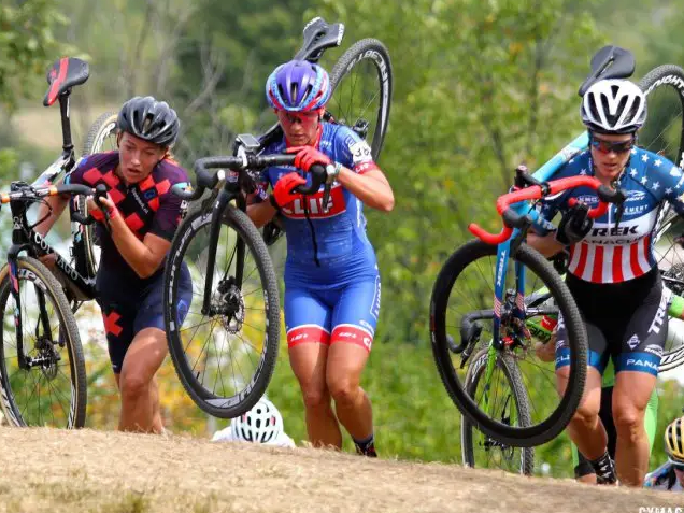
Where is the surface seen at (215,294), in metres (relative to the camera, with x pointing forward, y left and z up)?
(17.63, 0.76, -0.23)

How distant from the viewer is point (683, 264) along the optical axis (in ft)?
68.4

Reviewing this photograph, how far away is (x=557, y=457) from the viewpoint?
124 feet

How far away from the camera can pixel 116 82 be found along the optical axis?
59879 mm

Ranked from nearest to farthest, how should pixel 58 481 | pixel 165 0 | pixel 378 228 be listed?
pixel 58 481, pixel 378 228, pixel 165 0

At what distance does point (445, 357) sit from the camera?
1806 centimetres

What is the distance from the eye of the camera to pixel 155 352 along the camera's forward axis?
18.8 meters

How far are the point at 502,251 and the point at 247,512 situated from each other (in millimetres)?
3687

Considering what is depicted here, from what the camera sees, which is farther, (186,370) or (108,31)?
(108,31)

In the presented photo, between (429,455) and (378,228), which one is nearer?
(429,455)

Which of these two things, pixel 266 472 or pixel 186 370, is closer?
pixel 266 472

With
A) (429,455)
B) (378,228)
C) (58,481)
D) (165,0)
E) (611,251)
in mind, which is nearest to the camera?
(58,481)

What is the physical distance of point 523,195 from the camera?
16.6 meters

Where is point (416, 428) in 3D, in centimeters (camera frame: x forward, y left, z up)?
(4062, -103, -237)

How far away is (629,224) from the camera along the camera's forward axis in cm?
1745

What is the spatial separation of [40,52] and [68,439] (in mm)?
20193

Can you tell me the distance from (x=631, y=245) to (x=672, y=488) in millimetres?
5152

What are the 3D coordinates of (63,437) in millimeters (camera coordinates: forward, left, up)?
(17049, 1607, -1045)

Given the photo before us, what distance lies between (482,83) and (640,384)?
3190cm

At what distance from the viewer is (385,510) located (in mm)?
13937

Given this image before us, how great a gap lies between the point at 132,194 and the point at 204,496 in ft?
16.1

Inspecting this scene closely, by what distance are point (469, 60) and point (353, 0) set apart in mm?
2929

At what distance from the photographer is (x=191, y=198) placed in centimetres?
1753
